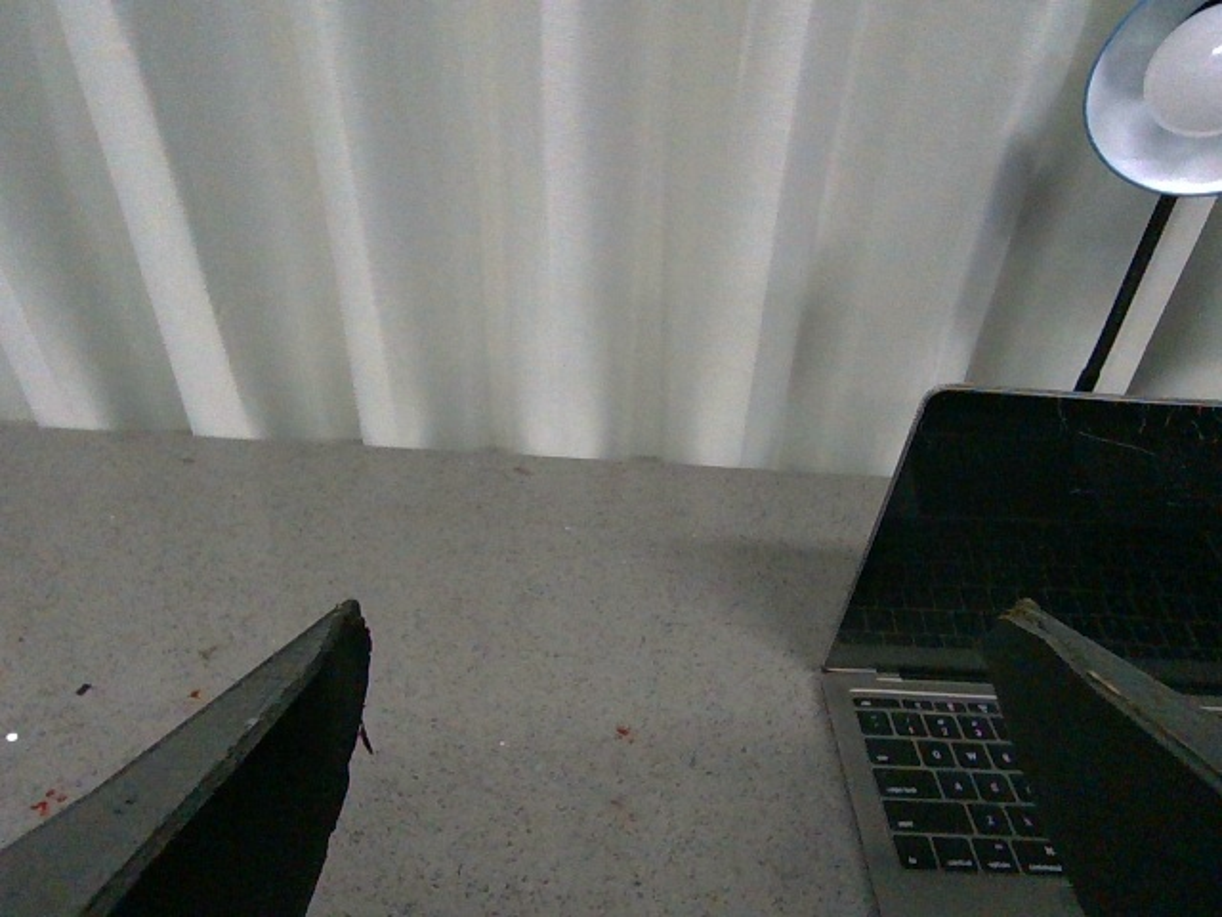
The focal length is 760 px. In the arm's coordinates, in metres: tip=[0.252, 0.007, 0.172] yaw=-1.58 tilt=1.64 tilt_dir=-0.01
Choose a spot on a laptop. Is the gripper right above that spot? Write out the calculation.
Laptop: pixel (1075, 505)
Spot straight below the gripper: below the picture
Offset right in the picture ≈ 0.221 m
Offset up in the picture ≈ 0.238 m
Picture right, in the arm's axes = (cos(yaw), sin(yaw)) = (cos(-1.58), sin(-1.58)) = (-0.009, -1.000)
Picture up, in the arm's axes = (-sin(yaw), cos(yaw)) = (1.000, -0.009)
Move = offset right · picture right + offset up · picture up = 0.221 · (-0.009, -1.000) + 0.238 · (1.000, -0.009) = (0.236, -0.223) m
Goal = tip + move = (0.252, 0.007) + (0.236, -0.223) = (0.488, -0.216) m
Distance to move = √(0.236² + (-0.223)²) = 0.325 m
Lined up (within 0.02 m)? 0.325 ≥ 0.02, so no
